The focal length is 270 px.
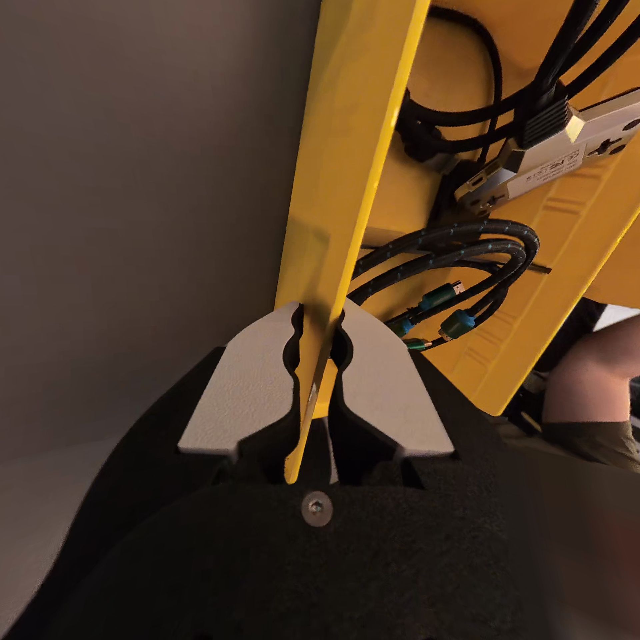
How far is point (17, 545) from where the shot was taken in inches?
8.43

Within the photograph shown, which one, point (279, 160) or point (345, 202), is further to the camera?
point (279, 160)

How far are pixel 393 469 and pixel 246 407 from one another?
4.0cm

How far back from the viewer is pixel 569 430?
0.486 metres

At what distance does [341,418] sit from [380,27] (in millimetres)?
122

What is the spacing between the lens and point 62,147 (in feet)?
0.402

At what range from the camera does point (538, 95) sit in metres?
0.131

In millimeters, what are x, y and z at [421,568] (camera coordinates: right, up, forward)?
(16, -39, 43)

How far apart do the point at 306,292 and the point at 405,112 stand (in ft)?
0.406

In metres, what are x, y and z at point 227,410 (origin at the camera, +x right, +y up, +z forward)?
(-0.025, -0.024, 0.072)

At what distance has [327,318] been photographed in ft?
0.384

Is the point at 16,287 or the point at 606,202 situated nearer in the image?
the point at 16,287

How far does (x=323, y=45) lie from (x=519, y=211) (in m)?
0.189

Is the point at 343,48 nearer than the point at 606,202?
Yes

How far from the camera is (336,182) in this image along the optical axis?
11.1 centimetres

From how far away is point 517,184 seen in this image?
0.574 feet

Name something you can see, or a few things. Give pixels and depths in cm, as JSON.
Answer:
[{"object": "yellow bin", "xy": [349, 173], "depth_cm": 10.2}, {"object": "silver switch", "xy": [568, 156], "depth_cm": 15.9}]

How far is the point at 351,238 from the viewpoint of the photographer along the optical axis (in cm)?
10.0
